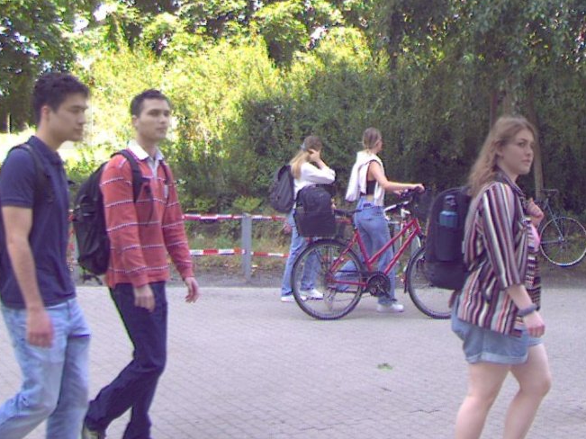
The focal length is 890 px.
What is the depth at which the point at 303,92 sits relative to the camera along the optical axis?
52.2 ft

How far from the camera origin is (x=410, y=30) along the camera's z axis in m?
11.3

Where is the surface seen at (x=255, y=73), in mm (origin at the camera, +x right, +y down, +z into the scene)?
(-712, -2651, 16574)

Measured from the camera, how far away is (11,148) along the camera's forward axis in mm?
3514

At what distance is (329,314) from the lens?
8.24 m

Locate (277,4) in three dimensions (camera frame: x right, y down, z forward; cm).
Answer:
(-37, -489, 2061)

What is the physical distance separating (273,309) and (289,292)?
0.69ft

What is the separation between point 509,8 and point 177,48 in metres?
9.36

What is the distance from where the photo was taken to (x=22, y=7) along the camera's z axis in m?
17.1

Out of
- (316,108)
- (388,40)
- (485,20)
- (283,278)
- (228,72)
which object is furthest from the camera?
(228,72)

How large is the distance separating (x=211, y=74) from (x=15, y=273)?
44.0 feet

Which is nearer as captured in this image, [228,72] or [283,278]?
[283,278]

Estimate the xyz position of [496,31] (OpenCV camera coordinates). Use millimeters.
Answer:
(2586, -2302, 11187)

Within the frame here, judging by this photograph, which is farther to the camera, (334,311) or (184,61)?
(184,61)

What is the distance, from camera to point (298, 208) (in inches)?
324

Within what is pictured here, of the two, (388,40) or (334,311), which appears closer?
(334,311)

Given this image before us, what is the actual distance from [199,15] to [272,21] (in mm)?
3959

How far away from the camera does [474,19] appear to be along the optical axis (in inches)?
383

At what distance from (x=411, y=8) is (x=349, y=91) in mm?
4927

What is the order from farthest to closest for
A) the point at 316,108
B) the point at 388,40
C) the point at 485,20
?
the point at 316,108 > the point at 388,40 > the point at 485,20

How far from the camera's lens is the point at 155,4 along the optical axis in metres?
23.8

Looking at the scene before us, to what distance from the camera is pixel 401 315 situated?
818 centimetres

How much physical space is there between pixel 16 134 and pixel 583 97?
13.7 metres
